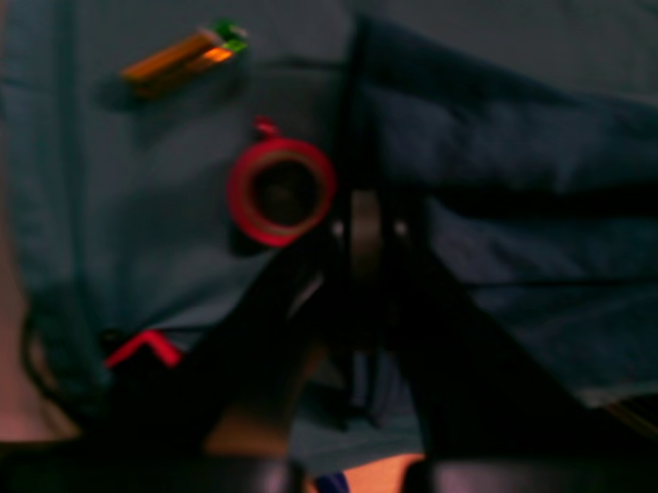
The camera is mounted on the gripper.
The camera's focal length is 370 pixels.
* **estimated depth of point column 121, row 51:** 0.175 meters
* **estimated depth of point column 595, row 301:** 0.182 meters
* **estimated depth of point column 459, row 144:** 0.165 meters
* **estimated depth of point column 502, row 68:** 0.169 meters
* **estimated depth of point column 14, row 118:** 0.179 meters
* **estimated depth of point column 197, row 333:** 0.188 meters
